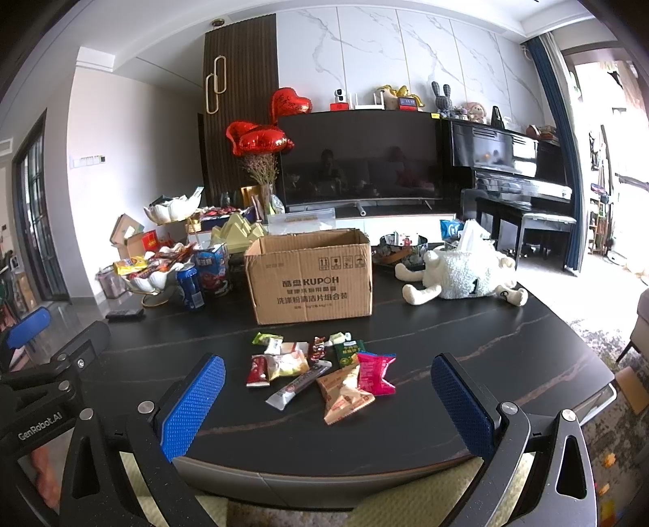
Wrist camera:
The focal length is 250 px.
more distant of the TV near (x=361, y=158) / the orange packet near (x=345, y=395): The TV
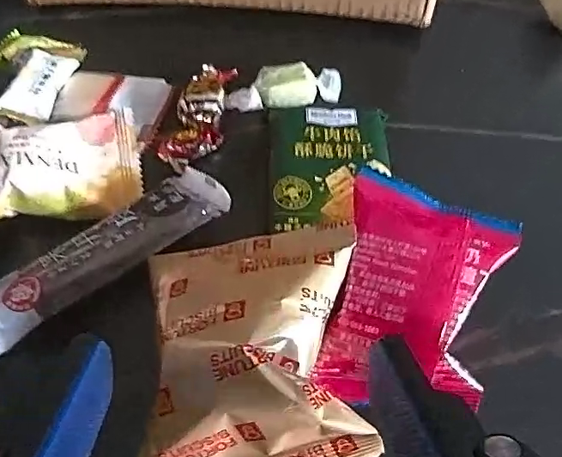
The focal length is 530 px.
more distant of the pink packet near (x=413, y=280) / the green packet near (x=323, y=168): The green packet
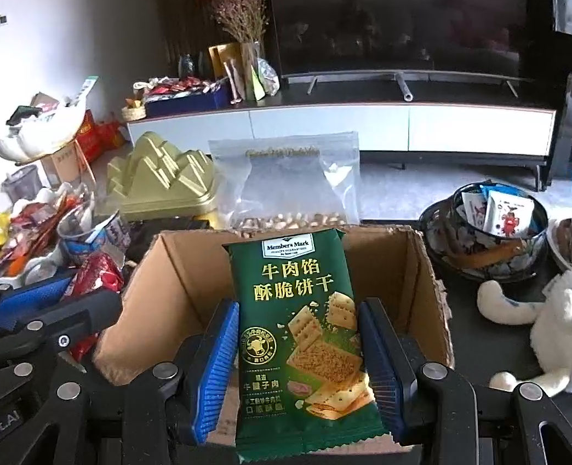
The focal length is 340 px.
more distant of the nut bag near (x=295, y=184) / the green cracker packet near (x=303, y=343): The nut bag
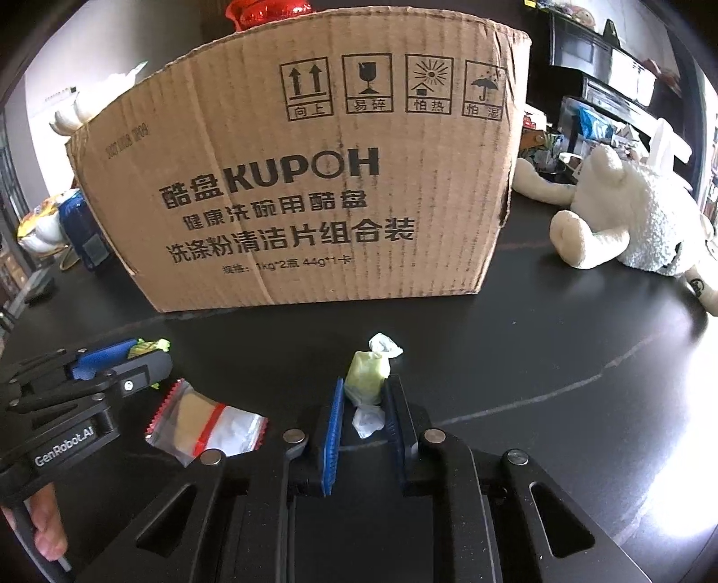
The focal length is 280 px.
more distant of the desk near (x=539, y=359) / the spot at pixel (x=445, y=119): The desk near (x=539, y=359)
